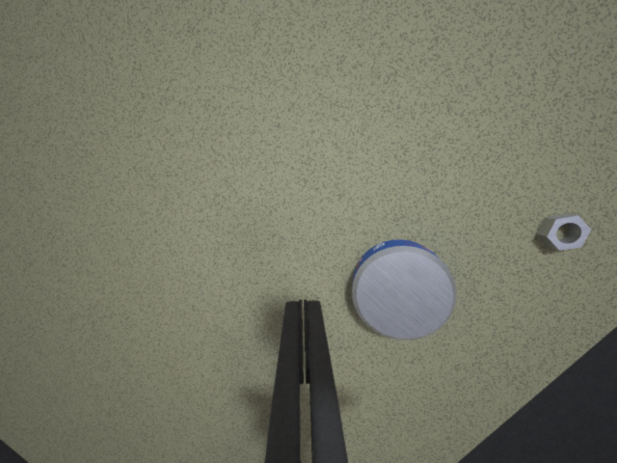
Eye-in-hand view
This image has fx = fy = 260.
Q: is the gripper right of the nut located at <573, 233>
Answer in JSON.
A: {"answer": false}
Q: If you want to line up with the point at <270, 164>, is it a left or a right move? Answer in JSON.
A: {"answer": "left"}
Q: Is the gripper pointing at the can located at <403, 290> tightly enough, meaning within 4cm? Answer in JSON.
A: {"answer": false}
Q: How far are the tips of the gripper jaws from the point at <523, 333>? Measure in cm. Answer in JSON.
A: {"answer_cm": 22.7}
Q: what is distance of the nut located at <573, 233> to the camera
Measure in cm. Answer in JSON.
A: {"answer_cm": 21.3}
